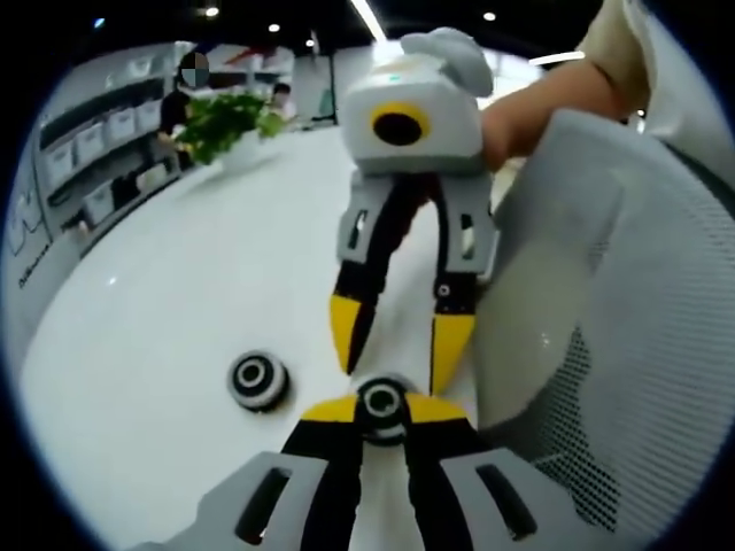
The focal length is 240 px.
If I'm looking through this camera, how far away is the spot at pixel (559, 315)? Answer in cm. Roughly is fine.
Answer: Maybe 14 centimeters.
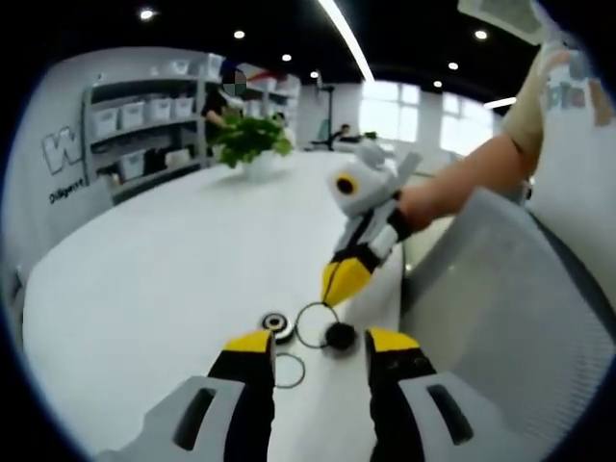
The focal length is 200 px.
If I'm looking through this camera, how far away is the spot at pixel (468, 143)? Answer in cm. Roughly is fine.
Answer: Maybe 336 centimeters.
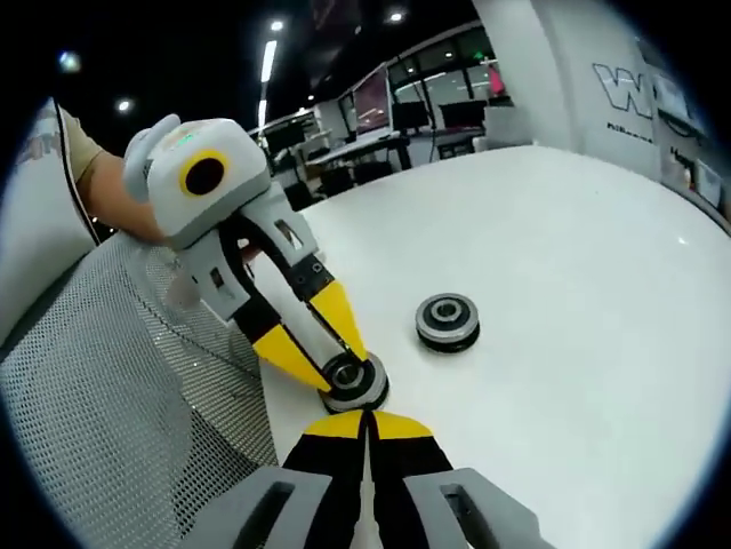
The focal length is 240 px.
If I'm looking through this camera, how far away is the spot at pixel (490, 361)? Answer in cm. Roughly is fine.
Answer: Maybe 13 centimeters.
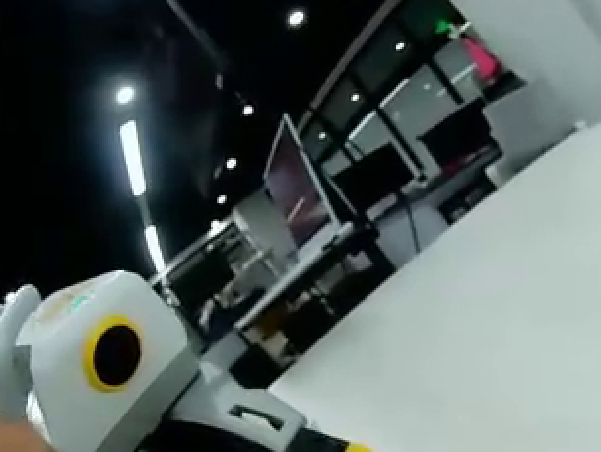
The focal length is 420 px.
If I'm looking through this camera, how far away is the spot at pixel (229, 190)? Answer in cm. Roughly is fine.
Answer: Maybe 478 centimeters.
